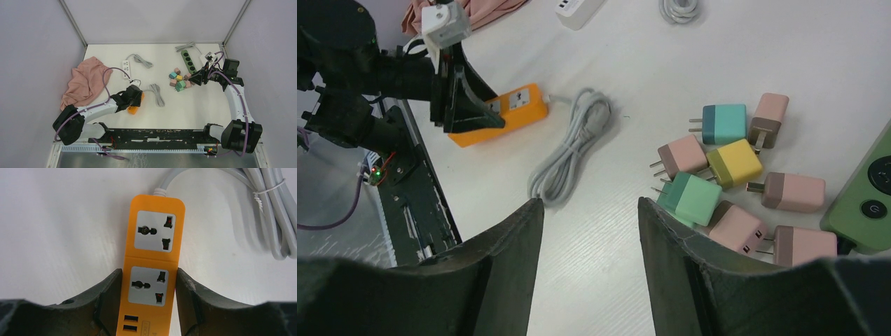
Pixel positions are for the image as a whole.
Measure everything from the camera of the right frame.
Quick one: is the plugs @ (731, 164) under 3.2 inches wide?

yep

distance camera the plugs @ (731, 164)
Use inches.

12.3 inches

